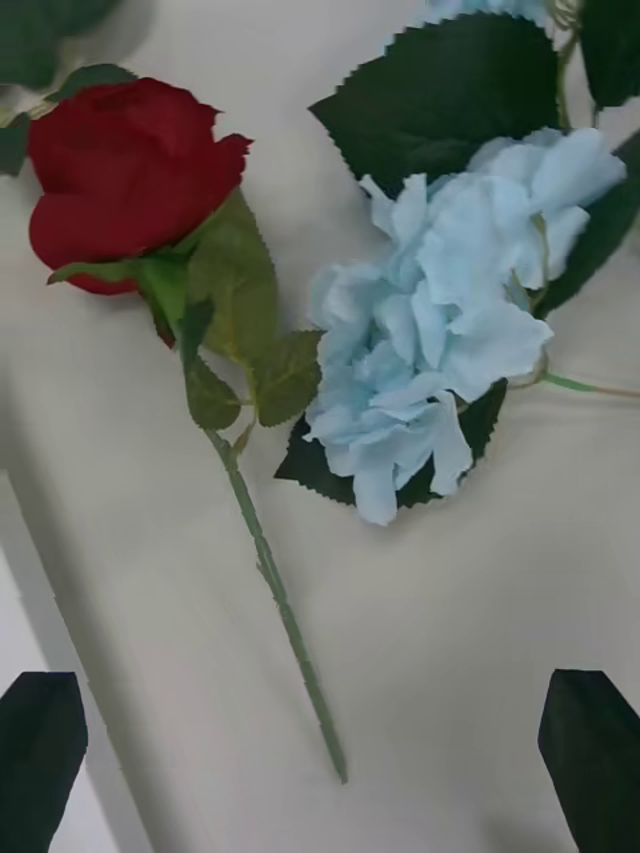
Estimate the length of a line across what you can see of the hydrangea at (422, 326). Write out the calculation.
Actual span ~ 14.5 cm
Edge pixels: (349, 476), (514, 143)
Span in pixels = sqrt((514 - 349)**2 + (476 - 143)**2) = 372 px
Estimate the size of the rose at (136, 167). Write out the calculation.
Actual span ~ 7.7 cm
Edge pixels: (40, 182), (246, 152)
Span in pixels = sqrt((246 - 40)**2 + (182 - 152)**2) = 208 px
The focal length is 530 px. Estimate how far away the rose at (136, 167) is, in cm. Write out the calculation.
Depth = focal length * actual span / span in pixels = 530 * 7.7 / 208 = 19.6 cm
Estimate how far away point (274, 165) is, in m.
0.267
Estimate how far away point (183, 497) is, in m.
0.246
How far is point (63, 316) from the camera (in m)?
0.243
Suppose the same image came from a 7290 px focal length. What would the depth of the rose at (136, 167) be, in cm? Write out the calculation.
Depth = focal length * actual span / span in pixels = 7290 * 7.7 / 208 = 269.9 cm
